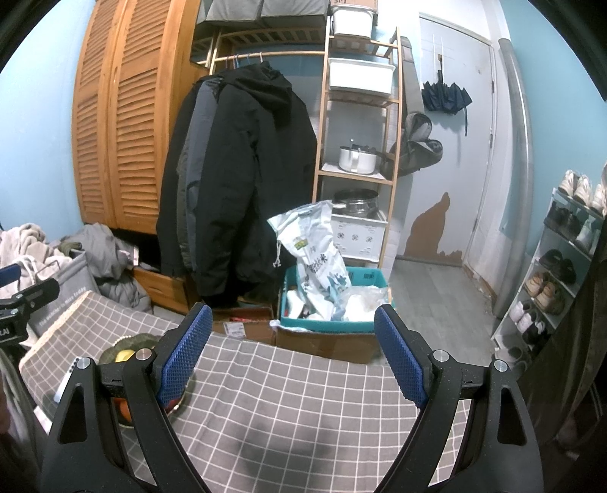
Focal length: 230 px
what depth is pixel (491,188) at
126.3 cm

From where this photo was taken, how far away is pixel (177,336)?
8.1 cm

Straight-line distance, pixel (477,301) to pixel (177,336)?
177.6 cm

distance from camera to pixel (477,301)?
121.9 cm

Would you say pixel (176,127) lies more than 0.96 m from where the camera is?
No

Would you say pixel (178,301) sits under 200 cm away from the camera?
Yes

